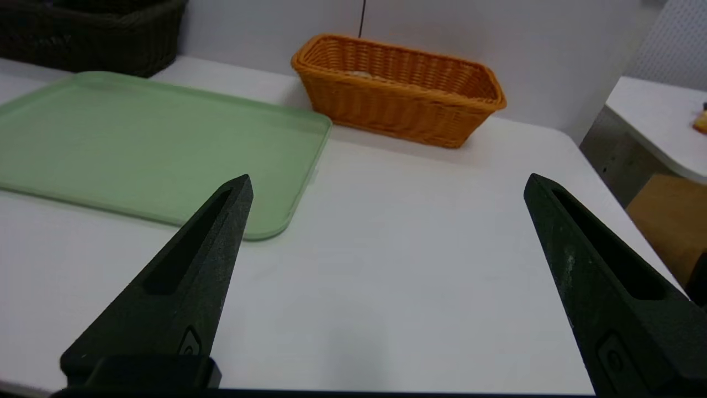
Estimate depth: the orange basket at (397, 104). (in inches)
18.8 inches
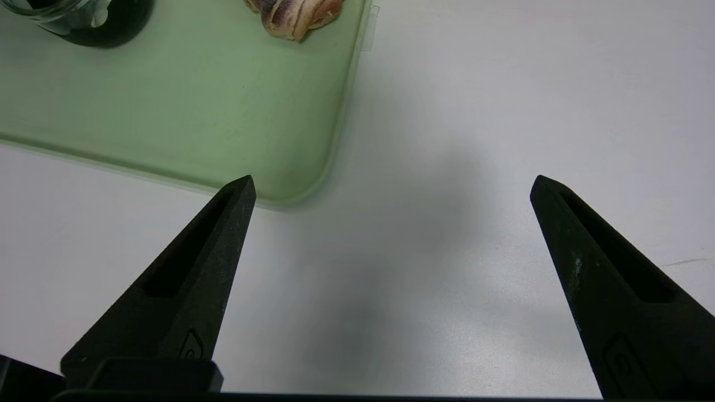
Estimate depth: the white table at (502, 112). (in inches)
8.4 inches
